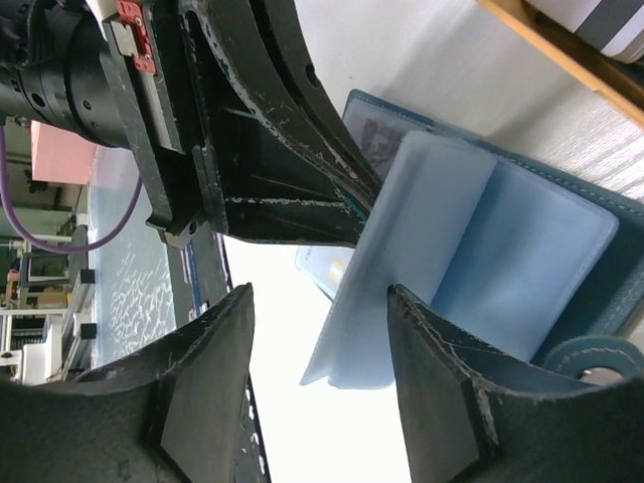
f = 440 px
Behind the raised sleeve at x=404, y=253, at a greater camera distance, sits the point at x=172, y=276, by 0.303 meters.
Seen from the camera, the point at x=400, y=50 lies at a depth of 0.209 meters.
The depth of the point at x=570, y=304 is 0.136 meters.
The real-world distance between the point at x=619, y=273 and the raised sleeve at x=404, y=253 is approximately 0.062 meters.
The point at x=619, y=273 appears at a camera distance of 0.126 meters.
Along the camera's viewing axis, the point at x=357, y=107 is 0.214 meters out.
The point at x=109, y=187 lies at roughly 0.754 meters from the camera.
